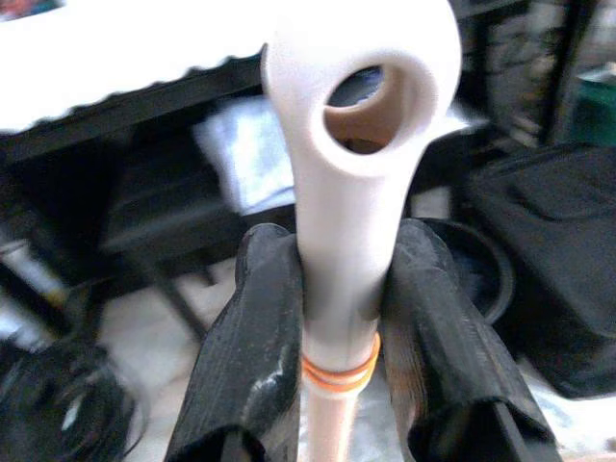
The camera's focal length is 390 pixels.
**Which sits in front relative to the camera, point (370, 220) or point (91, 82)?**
Point (370, 220)

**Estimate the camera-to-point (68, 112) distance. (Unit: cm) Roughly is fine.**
56 centimetres

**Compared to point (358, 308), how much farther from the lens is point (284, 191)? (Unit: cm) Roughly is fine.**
52 centimetres

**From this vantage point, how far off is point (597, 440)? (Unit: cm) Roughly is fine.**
67 centimetres

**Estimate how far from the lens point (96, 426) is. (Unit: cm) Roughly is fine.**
71 centimetres

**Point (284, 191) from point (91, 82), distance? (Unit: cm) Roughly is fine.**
31 centimetres

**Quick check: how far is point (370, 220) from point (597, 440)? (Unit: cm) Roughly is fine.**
86 centimetres

